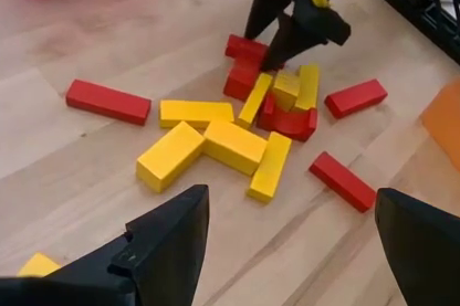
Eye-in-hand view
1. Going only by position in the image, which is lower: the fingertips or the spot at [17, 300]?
The spot at [17, 300]
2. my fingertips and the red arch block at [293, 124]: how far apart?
~30.0 cm
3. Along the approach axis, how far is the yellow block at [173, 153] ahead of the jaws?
~20.5 cm
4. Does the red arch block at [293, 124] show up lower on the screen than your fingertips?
No
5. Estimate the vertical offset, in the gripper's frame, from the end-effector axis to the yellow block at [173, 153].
Down 6.3 cm
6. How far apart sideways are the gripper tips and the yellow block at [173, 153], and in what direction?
Left 8.8 cm
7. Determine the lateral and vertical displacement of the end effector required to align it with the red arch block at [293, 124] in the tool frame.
Right 2.8 cm; down 6.2 cm
